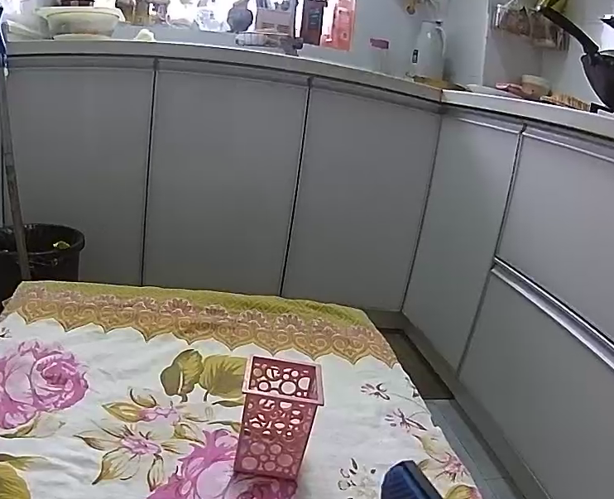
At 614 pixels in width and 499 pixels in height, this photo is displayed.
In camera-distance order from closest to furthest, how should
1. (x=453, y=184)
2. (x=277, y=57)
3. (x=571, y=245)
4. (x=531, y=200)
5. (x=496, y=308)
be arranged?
(x=571, y=245), (x=531, y=200), (x=496, y=308), (x=277, y=57), (x=453, y=184)

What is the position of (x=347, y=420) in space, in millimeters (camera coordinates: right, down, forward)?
(55, 207, 607)

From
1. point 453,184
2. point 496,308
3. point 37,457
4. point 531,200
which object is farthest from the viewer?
point 453,184

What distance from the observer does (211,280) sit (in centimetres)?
143.2

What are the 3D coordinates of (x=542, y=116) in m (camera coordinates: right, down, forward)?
(0.517, -0.294, 0.993)

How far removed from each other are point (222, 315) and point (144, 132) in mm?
672

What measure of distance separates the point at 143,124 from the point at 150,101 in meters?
0.064

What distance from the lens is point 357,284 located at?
5.107 ft

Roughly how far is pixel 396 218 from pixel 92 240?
2.871ft

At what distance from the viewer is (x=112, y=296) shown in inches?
30.91

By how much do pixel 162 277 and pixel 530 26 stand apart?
1.513m

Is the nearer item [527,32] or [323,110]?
[323,110]

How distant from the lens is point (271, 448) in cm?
47.4

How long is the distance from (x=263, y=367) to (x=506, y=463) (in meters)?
0.829

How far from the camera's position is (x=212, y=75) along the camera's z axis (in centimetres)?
125.7

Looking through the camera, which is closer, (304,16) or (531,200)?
(531,200)

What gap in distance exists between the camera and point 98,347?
63.3cm

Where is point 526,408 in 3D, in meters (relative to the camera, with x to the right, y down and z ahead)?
(0.487, 0.311, 0.989)

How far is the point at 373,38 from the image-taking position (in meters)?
1.854

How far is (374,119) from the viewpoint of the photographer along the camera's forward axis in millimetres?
1401

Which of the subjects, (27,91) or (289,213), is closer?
(27,91)

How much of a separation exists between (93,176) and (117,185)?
69 mm

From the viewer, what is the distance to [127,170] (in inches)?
50.05
